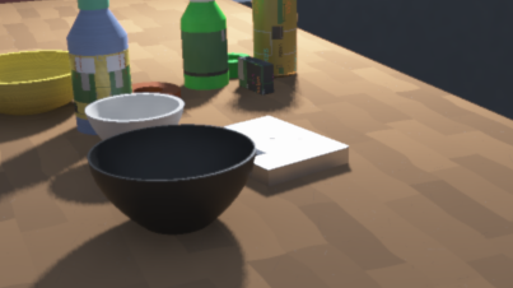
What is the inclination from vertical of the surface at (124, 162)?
approximately 26°
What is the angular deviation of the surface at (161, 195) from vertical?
approximately 16°
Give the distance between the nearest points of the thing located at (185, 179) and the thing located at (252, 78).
approximately 277 millimeters
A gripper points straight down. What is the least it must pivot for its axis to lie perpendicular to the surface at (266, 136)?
approximately 1°
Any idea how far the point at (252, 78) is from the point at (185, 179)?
approximately 409 millimeters
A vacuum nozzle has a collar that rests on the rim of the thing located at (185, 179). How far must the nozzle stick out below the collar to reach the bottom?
approximately 47 millimeters
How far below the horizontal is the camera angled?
approximately 19°
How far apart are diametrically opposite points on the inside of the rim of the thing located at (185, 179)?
approximately 117 millimeters
